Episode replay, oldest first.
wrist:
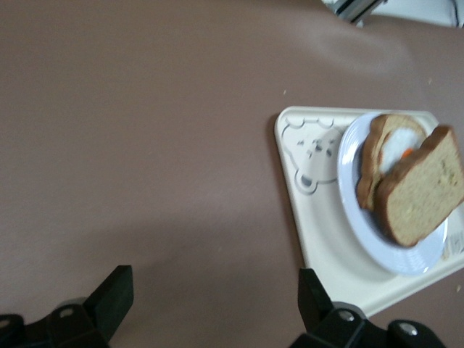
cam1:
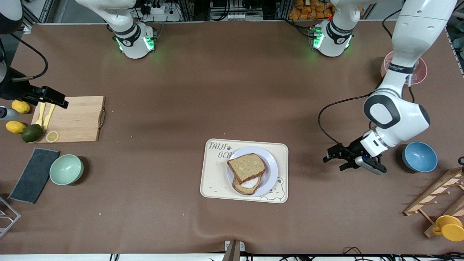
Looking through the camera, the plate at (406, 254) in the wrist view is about 37.4 centimetres away.
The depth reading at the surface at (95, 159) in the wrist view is 24.9 centimetres.
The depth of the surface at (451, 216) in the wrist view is 48.2 centimetres.
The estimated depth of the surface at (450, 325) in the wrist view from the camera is 41.0 centimetres.
